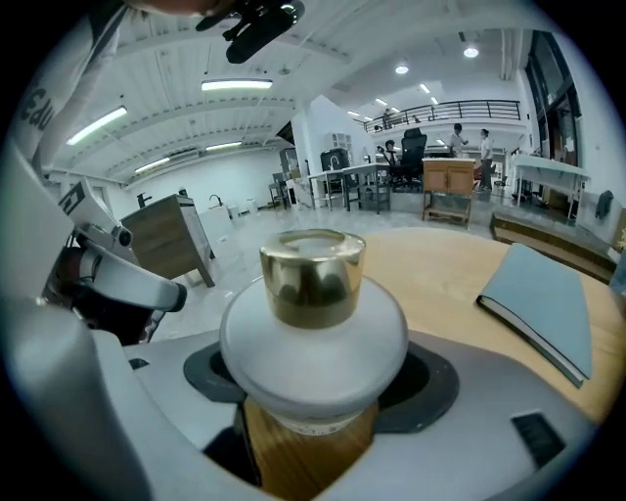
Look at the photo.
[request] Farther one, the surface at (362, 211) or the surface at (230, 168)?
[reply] the surface at (230, 168)
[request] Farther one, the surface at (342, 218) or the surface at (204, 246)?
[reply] the surface at (342, 218)
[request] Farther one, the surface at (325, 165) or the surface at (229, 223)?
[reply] the surface at (325, 165)
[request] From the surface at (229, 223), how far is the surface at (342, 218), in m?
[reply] 1.96 meters
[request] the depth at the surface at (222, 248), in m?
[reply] 1.98 meters
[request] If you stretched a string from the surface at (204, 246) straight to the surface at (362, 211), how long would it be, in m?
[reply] 2.35 meters
